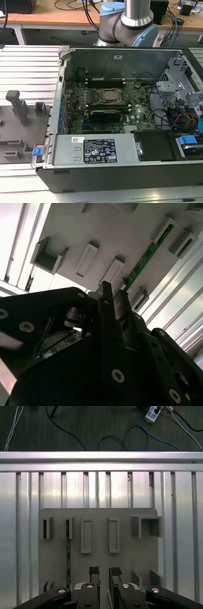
Tell me whether the spot at pixel (x=145, y=498) is closer to the camera than the spot at pixel (x=66, y=602). no
What distance separates the spot at pixel (x=0, y=554) from the camera? Use cm. 27.9 centimetres
Report the depth value at the flat grey moulded plate at (x=128, y=562). Use cm. 29.0 centimetres
which is nearer, the spot at pixel (x=17, y=412) or the spot at pixel (x=132, y=529) the spot at pixel (x=132, y=529)
depth of the ribbed aluminium table at (x=2, y=532)
Use cm. 28.2 centimetres
What's the range from the camera to the spot at pixel (x=89, y=556)? Use cm. 28.5 centimetres
